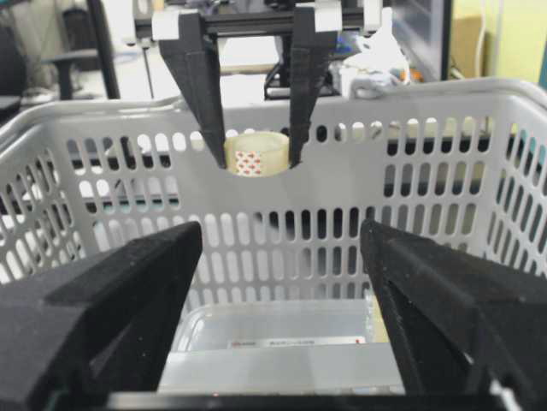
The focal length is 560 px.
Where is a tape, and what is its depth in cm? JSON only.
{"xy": [257, 162], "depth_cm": 26.9}
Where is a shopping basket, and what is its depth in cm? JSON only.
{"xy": [427, 112], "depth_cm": 36.9}
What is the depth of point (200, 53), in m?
0.26
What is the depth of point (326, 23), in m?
0.26
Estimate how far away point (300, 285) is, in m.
0.43
